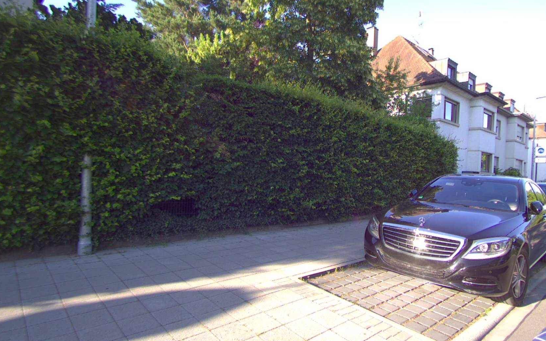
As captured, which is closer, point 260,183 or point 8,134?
point 8,134

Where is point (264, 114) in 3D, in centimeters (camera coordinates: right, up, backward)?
(-16, 108, -656)

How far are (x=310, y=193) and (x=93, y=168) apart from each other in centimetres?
460

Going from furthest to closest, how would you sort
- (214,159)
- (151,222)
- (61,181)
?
1. (214,159)
2. (151,222)
3. (61,181)

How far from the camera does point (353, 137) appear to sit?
8.27 meters

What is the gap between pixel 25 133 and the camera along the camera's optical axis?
427 centimetres

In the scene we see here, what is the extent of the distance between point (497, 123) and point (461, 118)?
5.08m

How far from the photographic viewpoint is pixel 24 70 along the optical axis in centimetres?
418

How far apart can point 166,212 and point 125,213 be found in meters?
0.78

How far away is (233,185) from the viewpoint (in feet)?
20.6

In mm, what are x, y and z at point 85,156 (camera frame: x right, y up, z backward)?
(-2673, 192, -4743)

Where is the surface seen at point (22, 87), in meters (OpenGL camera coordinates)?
(-3.04, 0.96, -4.07)

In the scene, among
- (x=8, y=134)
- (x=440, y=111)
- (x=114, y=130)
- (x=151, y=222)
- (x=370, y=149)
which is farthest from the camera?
(x=440, y=111)

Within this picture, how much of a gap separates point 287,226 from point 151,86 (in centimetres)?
405

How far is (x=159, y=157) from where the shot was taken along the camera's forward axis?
5.36 m

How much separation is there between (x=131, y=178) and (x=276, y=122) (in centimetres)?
300

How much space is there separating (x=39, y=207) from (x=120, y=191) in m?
0.99

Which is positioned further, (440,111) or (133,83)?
(440,111)

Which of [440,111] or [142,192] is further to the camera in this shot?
[440,111]

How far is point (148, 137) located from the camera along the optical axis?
5.21 metres

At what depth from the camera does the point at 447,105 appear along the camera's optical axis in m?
20.4

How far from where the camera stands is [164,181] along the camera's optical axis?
215 inches

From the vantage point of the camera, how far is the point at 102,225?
16.2ft
